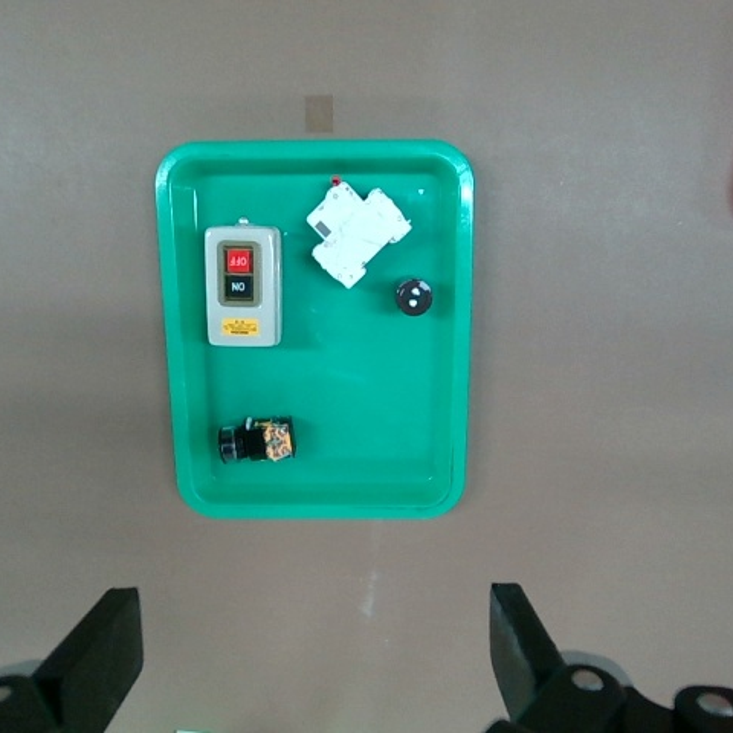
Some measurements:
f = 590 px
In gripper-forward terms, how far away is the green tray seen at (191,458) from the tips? 36.6 centimetres.
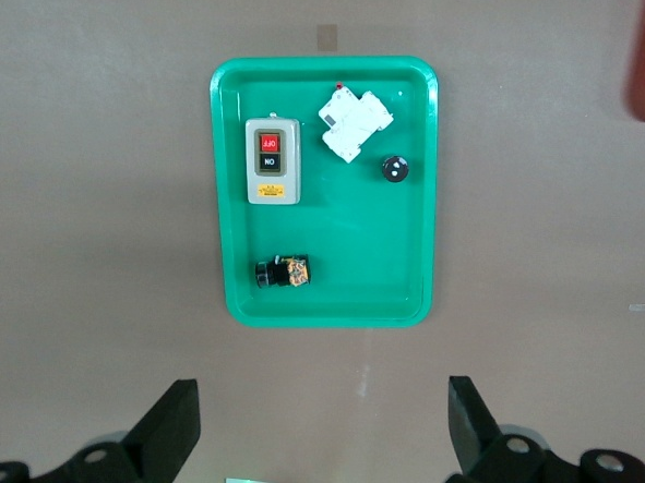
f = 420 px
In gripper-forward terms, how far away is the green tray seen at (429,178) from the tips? 34.5 centimetres.
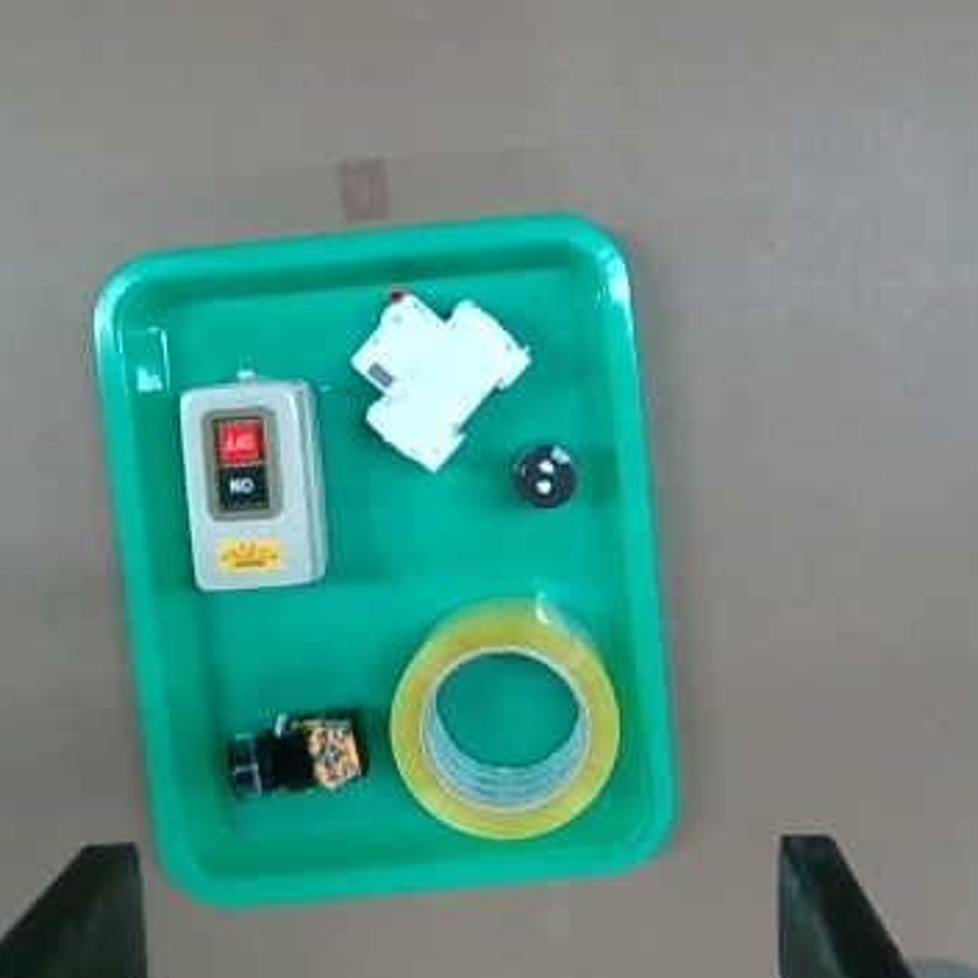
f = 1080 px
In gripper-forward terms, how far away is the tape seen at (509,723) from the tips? 39.1 centimetres.
